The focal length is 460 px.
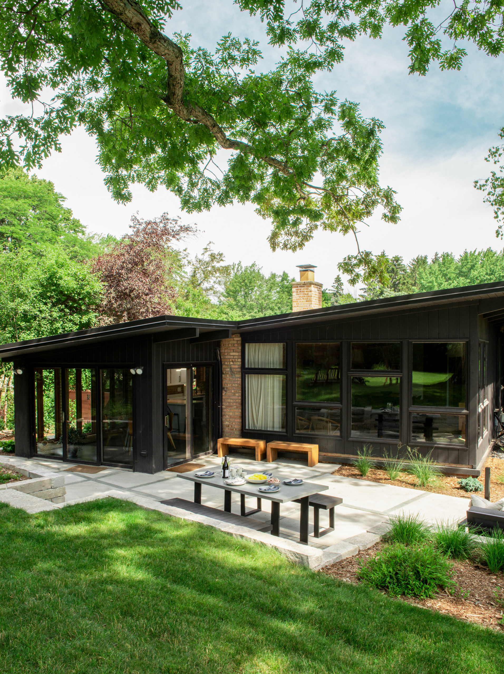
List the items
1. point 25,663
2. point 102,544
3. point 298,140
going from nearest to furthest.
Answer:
point 25,663 → point 102,544 → point 298,140

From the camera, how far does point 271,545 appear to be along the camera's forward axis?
4125 millimetres

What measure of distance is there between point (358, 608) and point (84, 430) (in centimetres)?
719

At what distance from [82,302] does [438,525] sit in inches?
472

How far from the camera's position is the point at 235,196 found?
1027 cm

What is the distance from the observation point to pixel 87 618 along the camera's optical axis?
283cm

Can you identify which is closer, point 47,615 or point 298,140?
point 47,615

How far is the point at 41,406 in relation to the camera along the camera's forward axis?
32.0ft

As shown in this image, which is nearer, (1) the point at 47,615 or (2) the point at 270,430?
(1) the point at 47,615

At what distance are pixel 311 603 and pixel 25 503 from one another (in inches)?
142

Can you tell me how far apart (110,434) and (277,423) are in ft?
11.0

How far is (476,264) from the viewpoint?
41.0 metres

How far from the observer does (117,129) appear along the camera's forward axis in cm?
871

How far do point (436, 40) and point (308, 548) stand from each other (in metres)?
7.68

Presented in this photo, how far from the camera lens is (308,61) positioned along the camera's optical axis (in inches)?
341

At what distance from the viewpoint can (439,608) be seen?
11.1 feet

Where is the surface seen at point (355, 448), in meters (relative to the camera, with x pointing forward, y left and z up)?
(8.64, -1.97, -2.12)

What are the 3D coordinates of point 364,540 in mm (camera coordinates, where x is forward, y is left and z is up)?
(4641, -1152, -2073)

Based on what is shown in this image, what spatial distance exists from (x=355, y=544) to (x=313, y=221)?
898cm

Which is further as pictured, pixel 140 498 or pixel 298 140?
pixel 298 140

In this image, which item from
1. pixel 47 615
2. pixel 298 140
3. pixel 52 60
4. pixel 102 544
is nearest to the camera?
pixel 47 615

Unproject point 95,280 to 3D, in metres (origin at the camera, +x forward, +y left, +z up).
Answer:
(13.92, 4.79, 1.74)

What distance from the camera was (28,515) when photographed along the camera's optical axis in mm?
4832
